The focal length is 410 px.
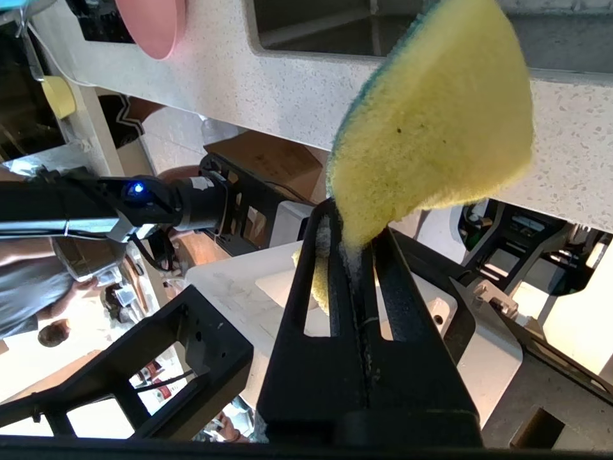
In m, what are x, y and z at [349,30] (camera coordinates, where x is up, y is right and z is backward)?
(0.255, 0.055, -0.523)

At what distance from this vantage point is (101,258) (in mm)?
1342

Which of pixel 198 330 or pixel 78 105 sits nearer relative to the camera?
pixel 198 330

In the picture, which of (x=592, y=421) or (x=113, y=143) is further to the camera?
(x=113, y=143)

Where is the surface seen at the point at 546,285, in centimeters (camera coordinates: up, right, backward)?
(-15.3, 65.8, -112.2)

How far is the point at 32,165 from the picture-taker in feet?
4.272

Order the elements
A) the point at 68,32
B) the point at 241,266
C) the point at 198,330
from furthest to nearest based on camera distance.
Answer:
the point at 68,32, the point at 241,266, the point at 198,330

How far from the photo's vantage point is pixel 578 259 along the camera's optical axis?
1036 mm

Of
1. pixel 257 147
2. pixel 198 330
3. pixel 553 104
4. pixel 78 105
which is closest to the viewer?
pixel 553 104

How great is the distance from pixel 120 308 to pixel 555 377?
1803 mm

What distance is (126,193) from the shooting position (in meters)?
0.568

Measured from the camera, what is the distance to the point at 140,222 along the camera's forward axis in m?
0.570

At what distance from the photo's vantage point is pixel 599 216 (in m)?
0.288

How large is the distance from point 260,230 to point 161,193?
0.158 m

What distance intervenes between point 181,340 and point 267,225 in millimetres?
303

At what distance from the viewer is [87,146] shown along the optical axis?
1237 mm

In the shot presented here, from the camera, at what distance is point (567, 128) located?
0.279 metres

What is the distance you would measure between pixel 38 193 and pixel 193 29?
29.6 cm

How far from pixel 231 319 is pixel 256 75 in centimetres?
31.7

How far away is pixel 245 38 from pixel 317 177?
1.347m

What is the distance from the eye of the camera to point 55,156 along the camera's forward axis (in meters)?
1.297

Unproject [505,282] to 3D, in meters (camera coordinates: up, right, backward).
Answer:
(-0.112, 0.424, -0.877)

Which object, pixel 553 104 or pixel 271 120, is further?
pixel 271 120
